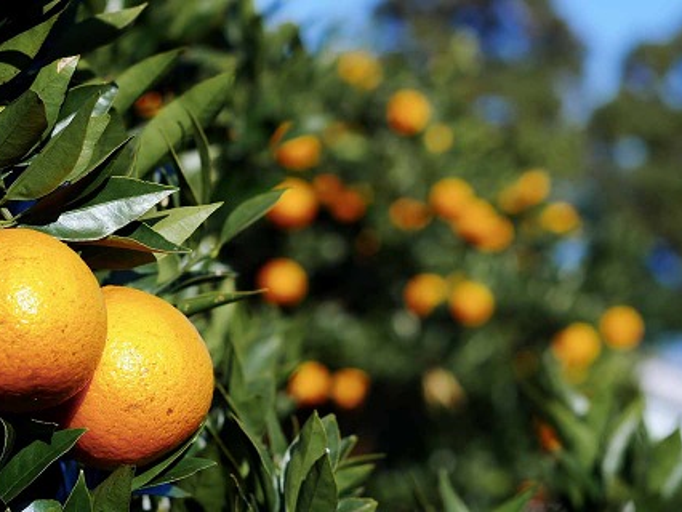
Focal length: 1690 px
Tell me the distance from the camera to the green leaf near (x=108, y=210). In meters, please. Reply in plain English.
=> It's roughly 0.705 m from the lens.
